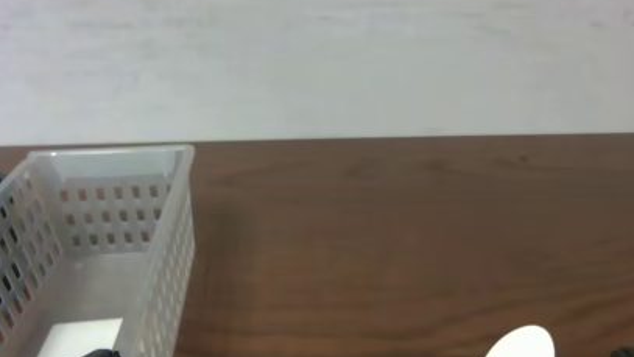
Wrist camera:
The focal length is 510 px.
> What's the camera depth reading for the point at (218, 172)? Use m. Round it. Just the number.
0.57
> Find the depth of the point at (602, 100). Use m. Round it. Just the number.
0.59
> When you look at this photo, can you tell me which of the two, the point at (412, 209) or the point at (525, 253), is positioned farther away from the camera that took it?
point at (412, 209)
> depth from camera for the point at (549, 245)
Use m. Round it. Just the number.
0.41
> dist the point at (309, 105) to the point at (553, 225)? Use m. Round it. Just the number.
0.31
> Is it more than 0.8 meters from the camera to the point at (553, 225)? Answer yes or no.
No.
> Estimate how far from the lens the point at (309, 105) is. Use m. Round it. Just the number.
0.61
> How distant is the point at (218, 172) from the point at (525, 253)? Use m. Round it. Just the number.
0.33
